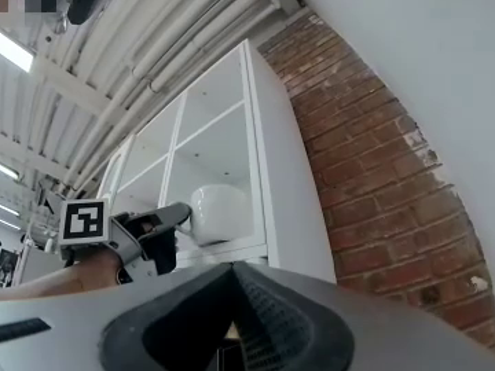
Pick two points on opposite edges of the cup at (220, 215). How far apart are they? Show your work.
True span ≈ 9.5 cm
Edges: (218, 183), (222, 242)
Span in pixels = sqrt((222 - 218)^2 + (242 - 183)^2) = 59 px
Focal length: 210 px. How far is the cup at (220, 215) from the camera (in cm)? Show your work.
Distance from the camera = focal length * true span / span in pixels = 210 * 9.5 / 59 = 33.8 cm
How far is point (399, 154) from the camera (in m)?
0.453
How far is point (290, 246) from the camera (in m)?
0.279
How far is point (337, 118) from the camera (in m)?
0.635
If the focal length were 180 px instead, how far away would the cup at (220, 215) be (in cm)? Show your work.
Distance from the camera = focal length * true span / span in pixels = 180 * 9.5 / 59 = 29.0 cm
